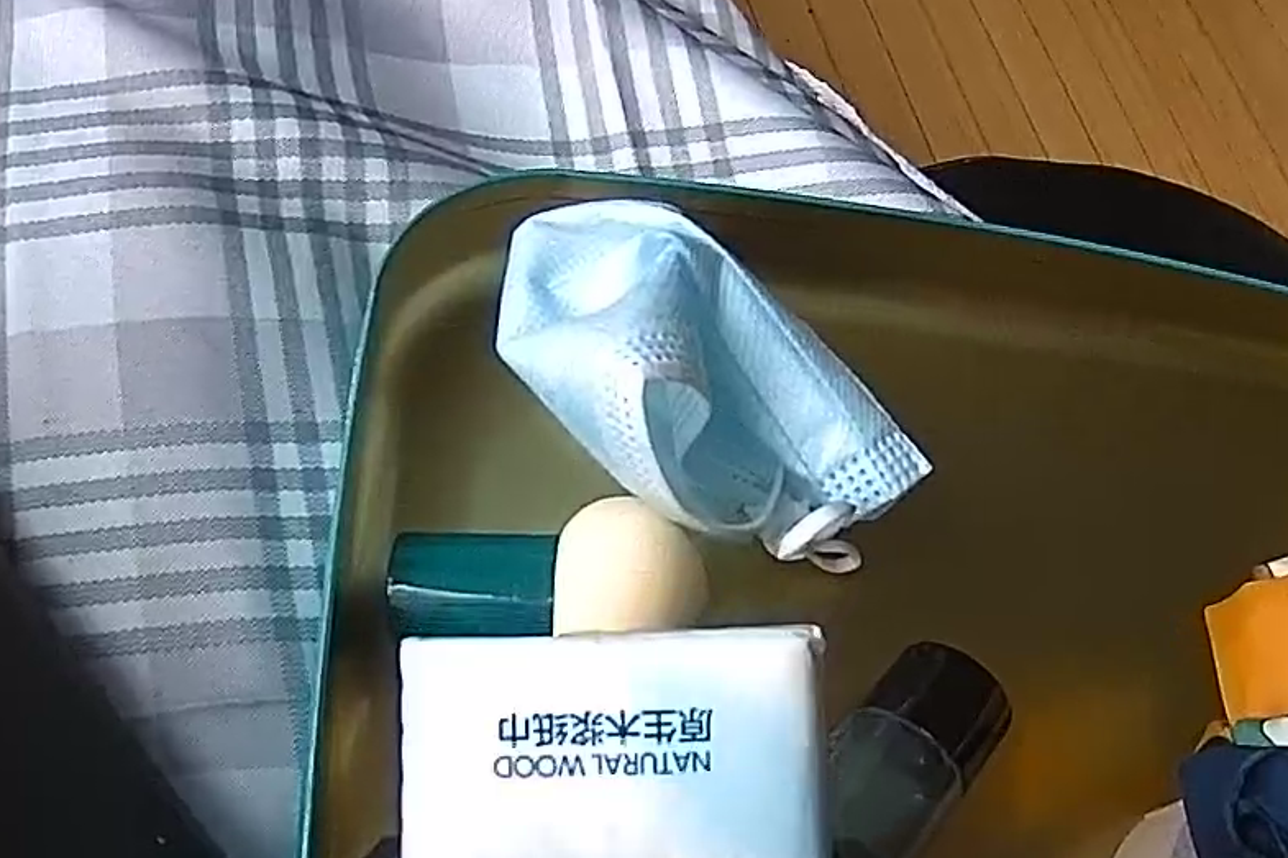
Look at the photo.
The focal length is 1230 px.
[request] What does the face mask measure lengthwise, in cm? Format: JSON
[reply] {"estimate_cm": 8.3}
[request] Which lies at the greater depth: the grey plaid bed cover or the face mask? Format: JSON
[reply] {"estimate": "grey plaid bed cover"}
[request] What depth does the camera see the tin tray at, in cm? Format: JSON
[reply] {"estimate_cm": 28.0}
